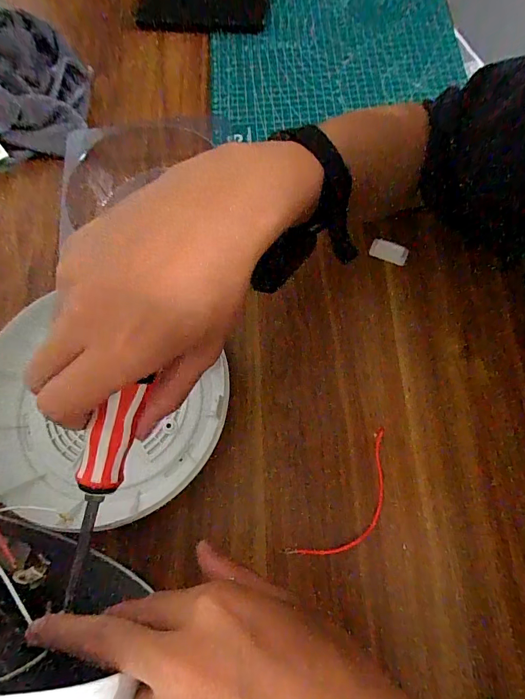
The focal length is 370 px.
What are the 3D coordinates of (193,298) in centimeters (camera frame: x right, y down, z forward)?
(-3.2, -2.3, 18.0)

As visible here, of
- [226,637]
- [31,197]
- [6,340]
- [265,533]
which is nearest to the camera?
[226,637]

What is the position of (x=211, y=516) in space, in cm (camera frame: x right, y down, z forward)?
(-4.0, 13.6, 29.4)

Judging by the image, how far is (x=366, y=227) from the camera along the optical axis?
0.364 metres

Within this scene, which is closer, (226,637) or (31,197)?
(226,637)

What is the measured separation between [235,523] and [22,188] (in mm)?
424

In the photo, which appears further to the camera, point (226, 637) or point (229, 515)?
point (229, 515)

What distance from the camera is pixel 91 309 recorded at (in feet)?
0.548

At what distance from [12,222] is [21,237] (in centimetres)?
2.1

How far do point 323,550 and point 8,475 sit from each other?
0.851 feet

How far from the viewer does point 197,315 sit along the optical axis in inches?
7.21

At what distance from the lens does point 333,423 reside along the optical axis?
32.2 cm

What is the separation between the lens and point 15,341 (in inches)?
13.13

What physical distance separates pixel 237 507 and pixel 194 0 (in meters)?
0.636

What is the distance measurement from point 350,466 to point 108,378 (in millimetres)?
216

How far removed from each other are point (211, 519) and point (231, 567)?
3.52 inches

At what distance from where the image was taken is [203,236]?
0.185 m

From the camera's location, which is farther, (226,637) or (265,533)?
(265,533)

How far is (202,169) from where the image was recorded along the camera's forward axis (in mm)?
195

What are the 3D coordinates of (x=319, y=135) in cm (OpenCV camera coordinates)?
(3.6, -12.9, 23.7)

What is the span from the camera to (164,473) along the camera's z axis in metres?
0.310

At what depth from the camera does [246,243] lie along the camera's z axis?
0.190 m

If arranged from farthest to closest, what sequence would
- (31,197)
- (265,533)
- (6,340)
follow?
1. (31,197)
2. (6,340)
3. (265,533)
